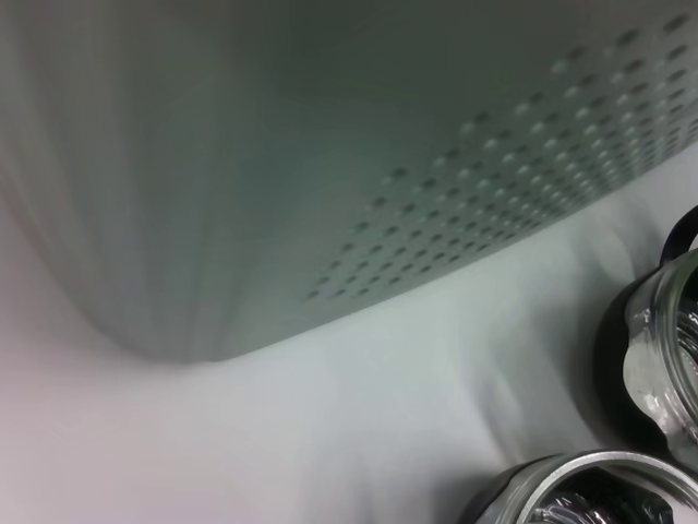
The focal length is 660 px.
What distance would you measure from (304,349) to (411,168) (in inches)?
4.50

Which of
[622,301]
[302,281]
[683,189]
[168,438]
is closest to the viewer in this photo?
[302,281]

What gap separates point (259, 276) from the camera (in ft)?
0.423

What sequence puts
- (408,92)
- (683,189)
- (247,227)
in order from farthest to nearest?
(683,189) → (247,227) → (408,92)

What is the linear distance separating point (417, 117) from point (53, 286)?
0.146 meters

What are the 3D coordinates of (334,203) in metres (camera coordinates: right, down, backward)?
(-0.001, -0.010, -0.107)

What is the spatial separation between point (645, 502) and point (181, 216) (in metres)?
0.161

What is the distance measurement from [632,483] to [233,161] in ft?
0.530

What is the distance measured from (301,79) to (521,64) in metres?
0.033

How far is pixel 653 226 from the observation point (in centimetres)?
26.3

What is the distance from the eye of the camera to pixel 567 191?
0.590 ft

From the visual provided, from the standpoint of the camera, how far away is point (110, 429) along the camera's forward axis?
7.43 inches

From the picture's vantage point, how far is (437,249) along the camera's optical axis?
17.7 centimetres

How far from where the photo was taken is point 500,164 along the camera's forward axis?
0.125 metres

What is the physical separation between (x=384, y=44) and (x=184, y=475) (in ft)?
0.500

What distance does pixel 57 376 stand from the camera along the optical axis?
190 mm

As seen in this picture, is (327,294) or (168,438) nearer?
(327,294)

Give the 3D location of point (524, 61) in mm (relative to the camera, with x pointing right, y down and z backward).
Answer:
(24, -27, -88)

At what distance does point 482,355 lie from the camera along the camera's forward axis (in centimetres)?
22.5

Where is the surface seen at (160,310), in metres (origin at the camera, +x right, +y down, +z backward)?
(-0.039, 0.009, -0.143)

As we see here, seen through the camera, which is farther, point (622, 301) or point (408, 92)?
point (622, 301)

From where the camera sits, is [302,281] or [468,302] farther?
[468,302]

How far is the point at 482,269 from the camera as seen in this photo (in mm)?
236
